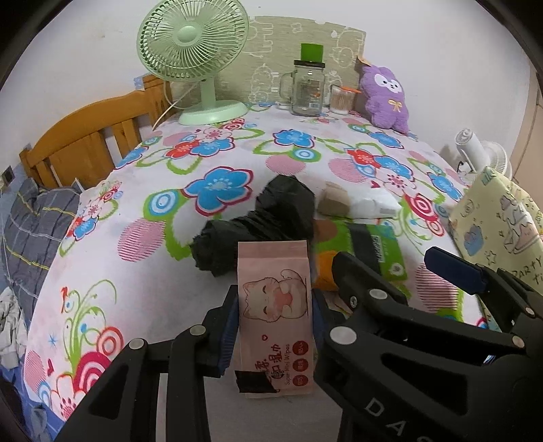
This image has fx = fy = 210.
[request] If I drew a straight line from the surface at (163, 169) to the surface at (174, 93), how long would it be?
[reply] distance from the surface at (163, 169) to the surface at (174, 93) is roughly 408 millimeters
[request] Is the surface at (163, 169) set back farther from the camera than the surface at (205, 214)?
[reply] Yes.
[request] Is the surface at (174, 93) less than 190 millimeters from the camera?
[reply] No.
[request] What distance separates the surface at (143, 211) from the camera?
[reply] The estimated depth of the surface at (143, 211) from the camera is 202 millimeters.
[request] How far are the surface at (143, 211) and the surface at (435, 169) from each other?
[reply] As the crow flies, the surface at (143, 211) to the surface at (435, 169) is 495 millimeters.
[request] Please report the distance between the lens and the surface at (264, 58).
[reply] The camera is separated from the surface at (264, 58) by 417 millimeters.
[request] Of the surface at (207, 187) and the surface at (435, 169), which lies nearer to the camera?
[reply] In this photo, of the surface at (207, 187) and the surface at (435, 169), the one closer to the camera is the surface at (207, 187).
